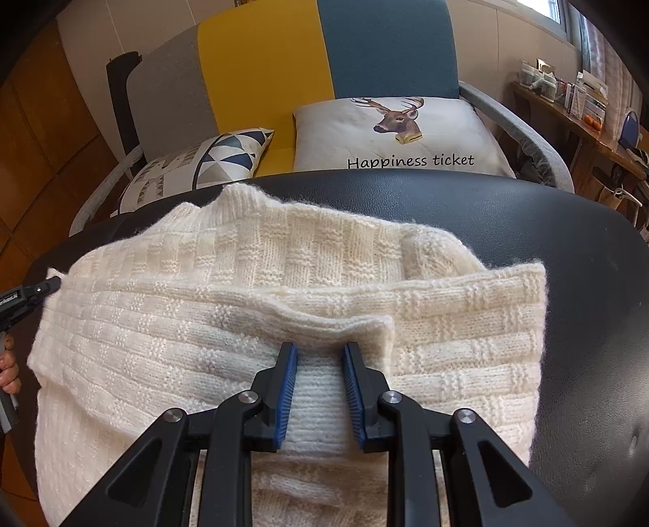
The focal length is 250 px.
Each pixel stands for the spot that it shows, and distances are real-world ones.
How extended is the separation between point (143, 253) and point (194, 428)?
183 millimetres

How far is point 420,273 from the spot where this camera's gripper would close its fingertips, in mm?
72

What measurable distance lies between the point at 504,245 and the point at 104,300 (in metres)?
0.336

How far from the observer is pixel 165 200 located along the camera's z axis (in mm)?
292

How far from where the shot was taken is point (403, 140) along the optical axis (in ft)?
1.434

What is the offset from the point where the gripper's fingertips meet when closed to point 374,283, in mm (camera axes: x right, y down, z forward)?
(31, -36, 13)

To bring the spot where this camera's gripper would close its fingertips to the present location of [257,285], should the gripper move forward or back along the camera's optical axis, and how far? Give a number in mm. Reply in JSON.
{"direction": "forward", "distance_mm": 28}

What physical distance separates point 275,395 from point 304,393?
0.031 metres

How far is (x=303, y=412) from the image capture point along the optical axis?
0.331 feet

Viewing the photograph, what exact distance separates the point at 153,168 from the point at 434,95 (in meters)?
0.863

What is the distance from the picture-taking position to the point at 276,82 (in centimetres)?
53.9

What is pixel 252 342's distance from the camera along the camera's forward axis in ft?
0.404

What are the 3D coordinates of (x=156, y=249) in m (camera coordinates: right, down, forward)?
(-0.141, -0.028, 0.182)

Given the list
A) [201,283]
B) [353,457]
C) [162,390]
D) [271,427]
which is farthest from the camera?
[201,283]

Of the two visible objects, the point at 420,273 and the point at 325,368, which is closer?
the point at 325,368

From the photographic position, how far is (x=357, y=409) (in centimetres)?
7.7

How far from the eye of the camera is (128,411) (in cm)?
10.1

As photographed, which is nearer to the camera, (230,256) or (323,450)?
(323,450)

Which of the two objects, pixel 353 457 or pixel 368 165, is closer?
pixel 353 457

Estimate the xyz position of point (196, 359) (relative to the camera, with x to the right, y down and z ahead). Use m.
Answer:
(-0.068, 0.043, 0.122)

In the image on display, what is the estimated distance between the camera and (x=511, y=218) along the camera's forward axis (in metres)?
0.179

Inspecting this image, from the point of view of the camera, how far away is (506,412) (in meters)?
0.080

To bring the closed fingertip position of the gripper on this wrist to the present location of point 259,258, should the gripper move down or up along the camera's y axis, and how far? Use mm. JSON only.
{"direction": "up", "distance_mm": 53}

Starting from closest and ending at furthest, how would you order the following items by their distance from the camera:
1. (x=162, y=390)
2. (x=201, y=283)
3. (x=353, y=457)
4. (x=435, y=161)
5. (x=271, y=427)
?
(x=271, y=427)
(x=353, y=457)
(x=162, y=390)
(x=201, y=283)
(x=435, y=161)

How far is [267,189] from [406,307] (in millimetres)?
198

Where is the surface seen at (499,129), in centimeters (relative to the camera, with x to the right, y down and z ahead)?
(44.1, -37.2, 40.1)

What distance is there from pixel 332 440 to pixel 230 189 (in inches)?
8.24
